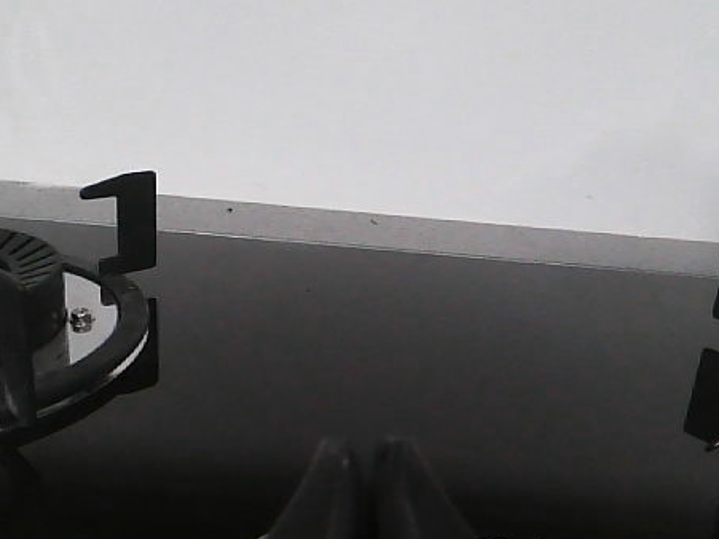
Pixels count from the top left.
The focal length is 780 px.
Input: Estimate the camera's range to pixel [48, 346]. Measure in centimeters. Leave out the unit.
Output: 32.2
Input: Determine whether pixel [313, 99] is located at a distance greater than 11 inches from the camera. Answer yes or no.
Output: yes
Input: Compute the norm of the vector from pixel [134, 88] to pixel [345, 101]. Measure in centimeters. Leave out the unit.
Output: 14.5
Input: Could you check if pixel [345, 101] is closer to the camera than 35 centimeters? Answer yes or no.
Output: no
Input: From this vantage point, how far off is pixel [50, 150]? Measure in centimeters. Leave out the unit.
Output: 56.7
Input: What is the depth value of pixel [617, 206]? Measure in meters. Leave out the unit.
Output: 0.569
